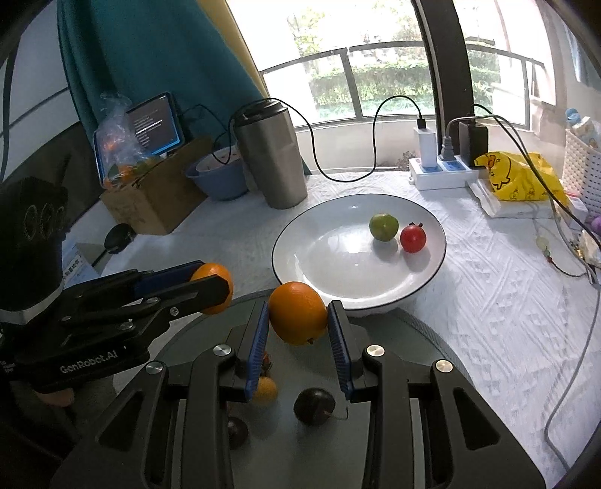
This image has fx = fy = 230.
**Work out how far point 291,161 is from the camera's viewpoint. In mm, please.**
Around 329 millimetres.

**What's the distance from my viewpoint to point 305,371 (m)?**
Around 0.164 metres.

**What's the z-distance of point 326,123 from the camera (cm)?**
Around 171.5 centimetres.

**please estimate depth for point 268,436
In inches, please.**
Around 5.0 inches.

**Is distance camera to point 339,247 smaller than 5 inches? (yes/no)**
No.

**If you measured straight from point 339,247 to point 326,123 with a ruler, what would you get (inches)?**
Around 70.2 inches.

